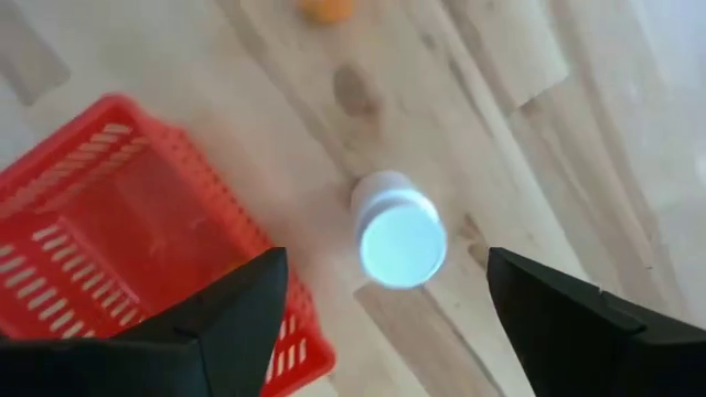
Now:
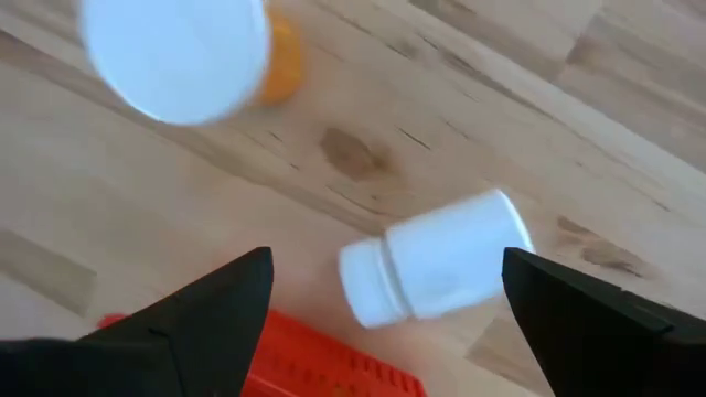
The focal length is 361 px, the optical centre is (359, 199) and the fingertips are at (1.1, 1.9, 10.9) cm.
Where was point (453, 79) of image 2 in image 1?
[448, 81]
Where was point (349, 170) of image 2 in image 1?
[344, 103]
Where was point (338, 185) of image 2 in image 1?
[329, 110]
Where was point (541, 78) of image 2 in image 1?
[499, 111]
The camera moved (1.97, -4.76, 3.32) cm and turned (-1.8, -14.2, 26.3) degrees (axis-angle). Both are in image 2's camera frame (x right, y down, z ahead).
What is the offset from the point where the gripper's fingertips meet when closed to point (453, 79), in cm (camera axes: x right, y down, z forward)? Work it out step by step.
Same point in image 1: (448, 81)
Lens distortion: small
Corrected for the turn = (448, 81) rotated by (1.8, 14.2, -26.3) degrees = (477, 8)
Shift in y = 8 - 79 = -71 px
Pixels from centre = 8 - 199 = -191 px
Depth = (focal length * move down - pixels from centre * move ahead) / shift = (361 * (-4.76) - (-191) * 3.32) / (-71) = (-1718.36 - (-634.12)) / (-71) = -1084.24 / (-71) = 15.3 cm
Right of the camera = (x - centre x) * depth / focal length = (453 - 359) * 15.3 / 361 = 4.0 cm
Down from the camera = (y - centre y) * depth / focal length = (79 - 199) * 15.3 / 361 = -5.1 cm
From the fingertips = (right, down, depth) - fingertips = (4.0, -5.1, 15.3) - (1.1, 1.9, 10.9) = (2.9, -7.0, 4.4) cm
Between the fingers? no
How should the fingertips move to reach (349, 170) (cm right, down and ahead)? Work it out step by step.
Same point in image 1: (344, 103)
Lens distortion: small
Corrected for the turn = (344, 103) rotated by (1.8, 14.2, -26.3) degrees = (387, 87)
Shift in y = 87 - 170 = -83 px
Pixels from centre = 87 - 199 = -112 px
Depth = (focal length * move down - pixels from centre * move ahead) / shift = (361 * (-4.76) - (-112) * 3.32) / (-83) = (-1718.36 - (-371.84)) / (-83) = -1346.52 / (-83) = 16.2 cm
Right of the camera = (x - centre x) * depth / focal length = (349 - 359) * 16.2 / 361 = -0.4 cm
Down from the camera = (y - centre y) * depth / focal length = (170 - 199) * 16.2 / 361 = -1.3 cm
From the fingertips = (right, down, depth) - fingertips = (-0.4, -1.3, 16.2) - (1.1, 1.9, 10.9) = (-1.5, -3.2, 5.3) cm
Between the fingers? no
